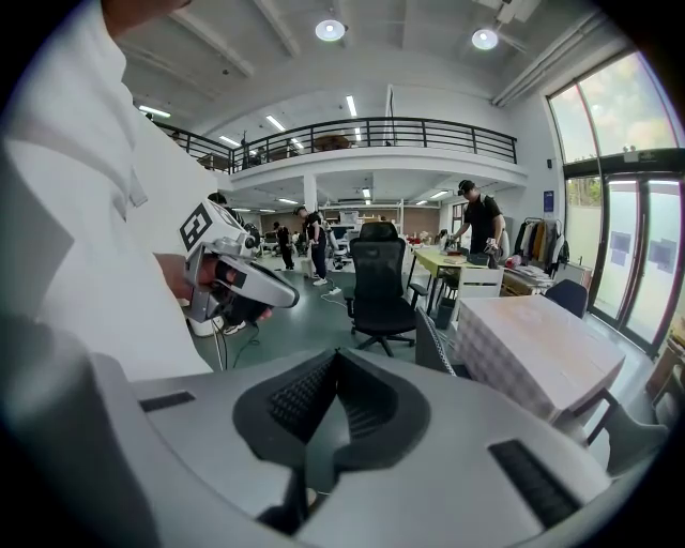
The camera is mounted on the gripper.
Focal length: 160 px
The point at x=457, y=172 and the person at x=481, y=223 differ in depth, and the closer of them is the person at x=481, y=223.
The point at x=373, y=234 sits 145 centimeters from the camera.
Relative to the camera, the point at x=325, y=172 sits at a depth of 330 centimeters.
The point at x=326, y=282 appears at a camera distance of 335 centimeters.
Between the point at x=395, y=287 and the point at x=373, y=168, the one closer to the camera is the point at x=395, y=287.
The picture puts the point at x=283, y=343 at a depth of 158 centimeters.
